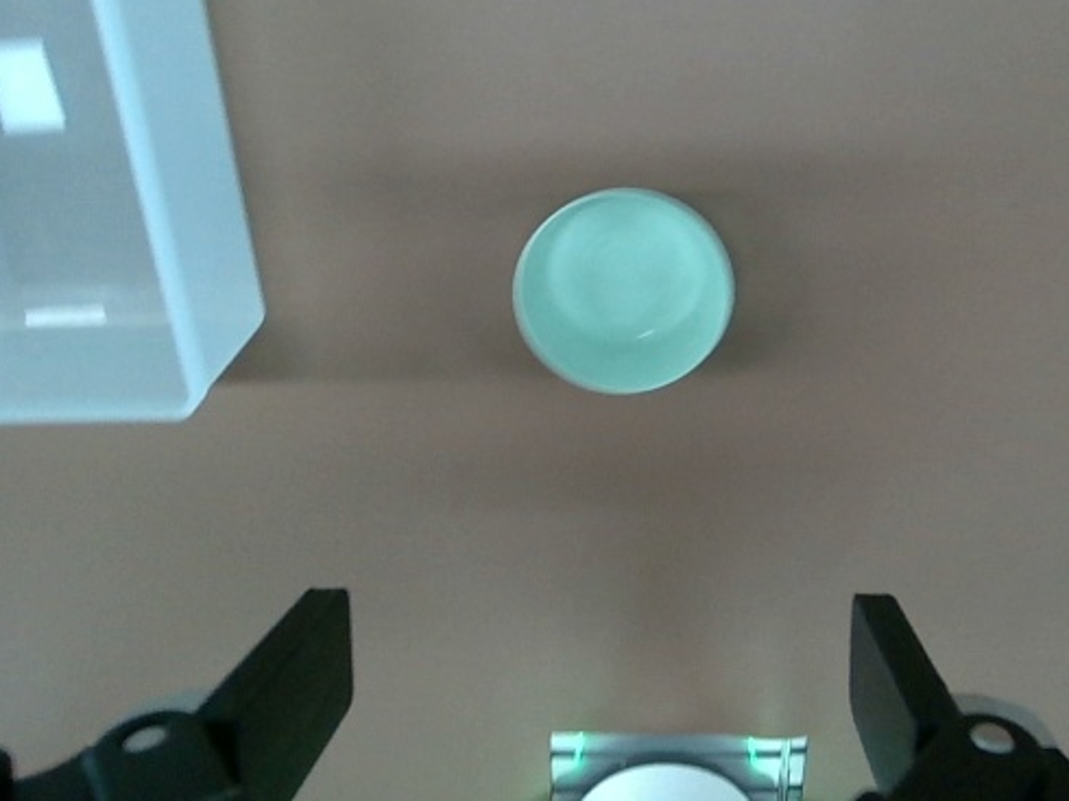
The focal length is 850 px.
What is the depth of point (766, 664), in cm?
63.1
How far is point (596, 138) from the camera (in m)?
0.490
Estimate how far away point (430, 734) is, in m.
0.658
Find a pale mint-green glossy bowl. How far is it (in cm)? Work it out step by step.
Location: (625, 278)
Opposite edges: (548, 367), (699, 215)
Apparent size = sqrt((699 - 548)^2 + (367 - 215)^2) = 214 px
Physical size: about 12.6 cm
Depth = focal length * physical size / apparent size = 850 * 12.6 / 214 = 50.0 cm
